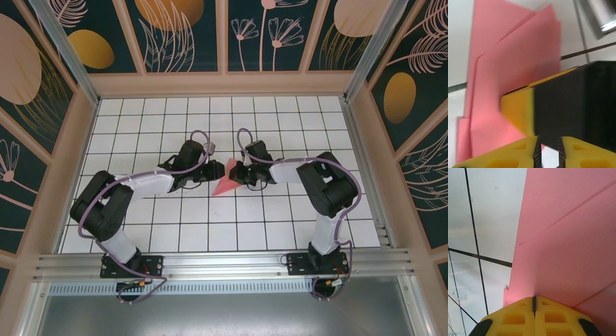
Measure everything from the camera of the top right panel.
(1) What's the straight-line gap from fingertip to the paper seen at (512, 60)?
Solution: It measures 3.7 inches.
